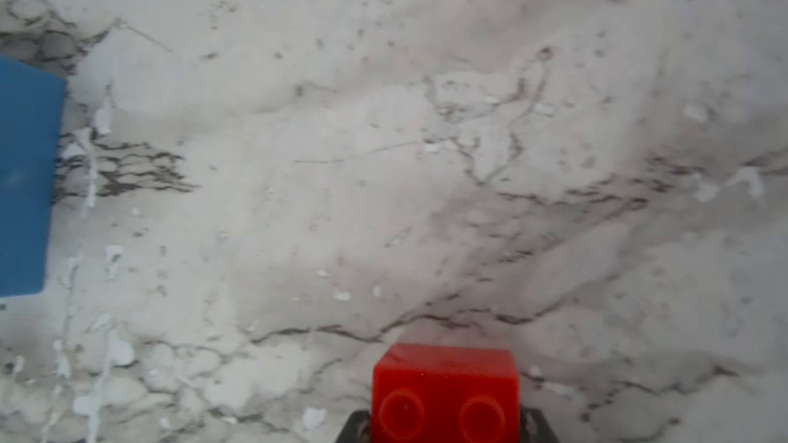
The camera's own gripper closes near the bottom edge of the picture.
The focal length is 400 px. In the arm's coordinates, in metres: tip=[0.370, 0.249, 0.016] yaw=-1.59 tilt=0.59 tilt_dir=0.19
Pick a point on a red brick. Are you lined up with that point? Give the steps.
Red brick: at (446, 440)
Spot straight below the gripper: (437, 437)
Error right in the image: about 0.004 m
Error up in the image: about 0.005 m
Image right, in the arm's axes = (cos(yaw), sin(yaw)) = (cos(-1.59), sin(-1.59)) = (-0.019, -1.000)
Image up, in the arm's axes = (-sin(yaw), cos(yaw)) = (1.000, -0.019)
Move = error right * image right + error up * image up = 0.004 * (-0.019, -1.000) + 0.005 * (1.000, -0.019) = (0.005, -0.004) m
Target = tip + move = (0.370, 0.249) + (0.005, -0.004) = (0.375, 0.245) m
Length of the move = sqrt(0.005^2 + (-0.004)^2) = 0.006 m
Lined up (within 0.02 m)? 0.006 < 0.02, so yes
